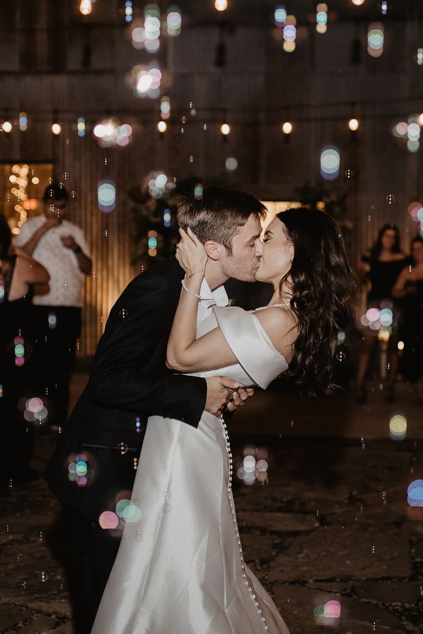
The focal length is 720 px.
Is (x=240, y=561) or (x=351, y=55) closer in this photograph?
(x=240, y=561)

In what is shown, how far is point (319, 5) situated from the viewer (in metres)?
10.9

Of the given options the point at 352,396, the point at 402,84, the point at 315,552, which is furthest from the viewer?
the point at 402,84

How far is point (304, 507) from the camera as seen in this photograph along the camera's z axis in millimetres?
3924

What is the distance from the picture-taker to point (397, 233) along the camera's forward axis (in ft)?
22.9

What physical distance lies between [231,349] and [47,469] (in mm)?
613

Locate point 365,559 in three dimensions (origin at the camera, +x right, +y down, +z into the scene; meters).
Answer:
(0.69, 1.08, 3.21)

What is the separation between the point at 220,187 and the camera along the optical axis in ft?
6.77

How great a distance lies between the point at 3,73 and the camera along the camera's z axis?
37.2 ft

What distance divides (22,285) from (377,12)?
8.72 meters

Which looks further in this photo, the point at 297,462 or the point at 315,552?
the point at 297,462

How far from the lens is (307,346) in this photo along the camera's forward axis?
199 centimetres

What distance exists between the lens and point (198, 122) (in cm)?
1112

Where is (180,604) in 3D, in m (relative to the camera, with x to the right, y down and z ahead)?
(-0.08, 0.72, 1.80)

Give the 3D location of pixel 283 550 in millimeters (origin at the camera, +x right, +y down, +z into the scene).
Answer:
(329, 1073, 3312)

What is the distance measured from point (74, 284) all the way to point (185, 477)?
12.2 ft

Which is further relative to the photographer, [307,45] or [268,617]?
[307,45]

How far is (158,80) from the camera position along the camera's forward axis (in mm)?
11281

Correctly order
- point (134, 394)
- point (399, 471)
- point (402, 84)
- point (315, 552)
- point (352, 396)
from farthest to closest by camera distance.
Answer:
point (402, 84)
point (352, 396)
point (399, 471)
point (315, 552)
point (134, 394)

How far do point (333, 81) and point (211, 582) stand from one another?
10331 mm

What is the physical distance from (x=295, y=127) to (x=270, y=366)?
9.71 m

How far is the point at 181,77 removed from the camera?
1116 cm

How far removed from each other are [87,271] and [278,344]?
3775 mm
